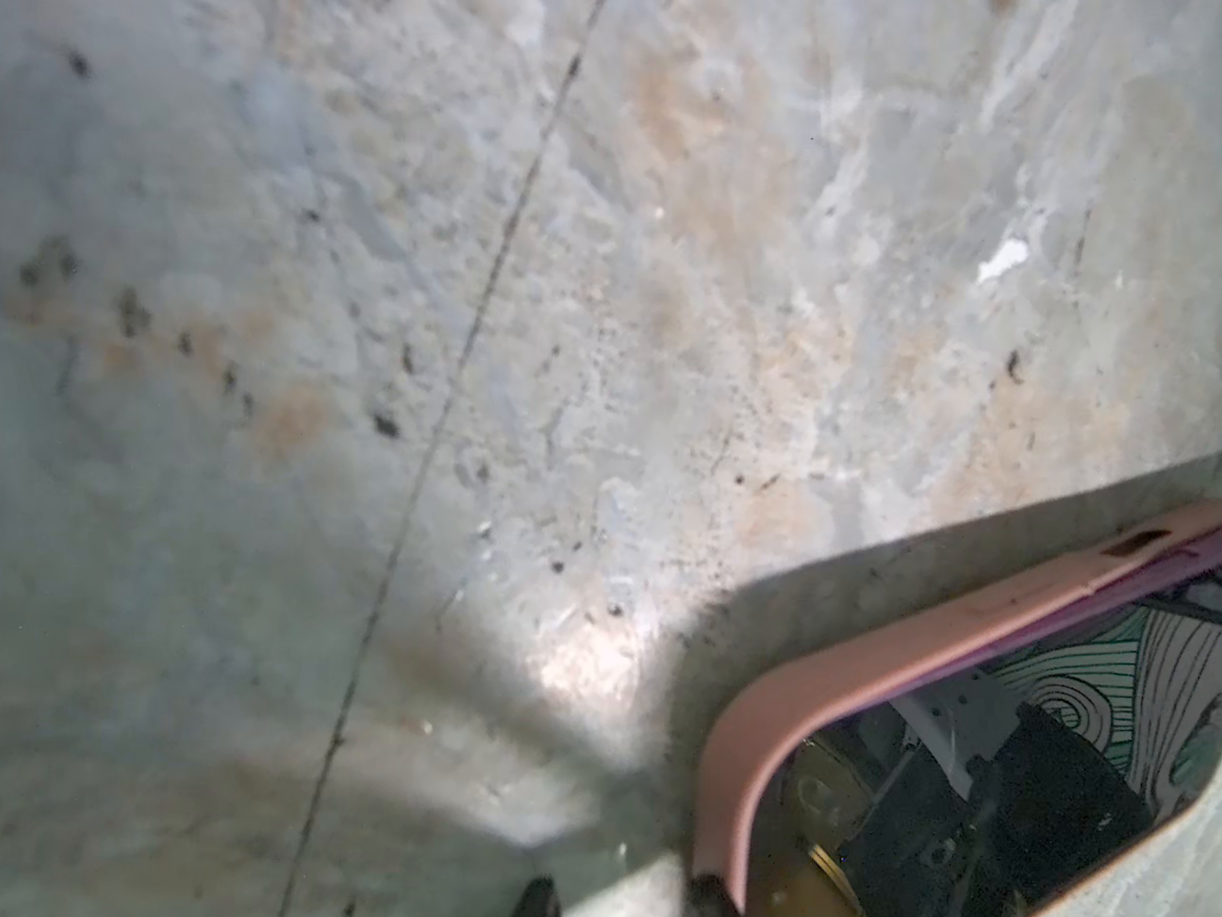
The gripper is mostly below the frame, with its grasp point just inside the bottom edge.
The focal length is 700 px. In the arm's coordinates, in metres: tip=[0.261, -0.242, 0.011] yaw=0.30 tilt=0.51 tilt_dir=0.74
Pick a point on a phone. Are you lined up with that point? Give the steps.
Phone: pixel (941, 769)
Spot straight below the gripper: (593, 883)
Offset right in the image ≈ 0.052 m
Offset up in the image ≈ 0.010 m
Image right, in the arm's axes = (cos(yaw), sin(yaw)) = (cos(0.30), sin(0.30)) = (0.955, 0.296)
Image up, in the arm's axes = (-sin(yaw), cos(yaw)) = (-0.296, 0.955)
Move = offset right × image right + offset up × image up = 0.052 × (0.955, 0.296) + 0.010 × (-0.296, 0.955) = (0.047, 0.025) m
Goal = tip + move = (0.261, -0.242) + (0.047, 0.025) = (0.308, -0.217) m
Distance to move = √(0.047² + 0.025²) = 0.053 m
Lined up (within 0.02 m)? 0.053 ≥ 0.02, so no
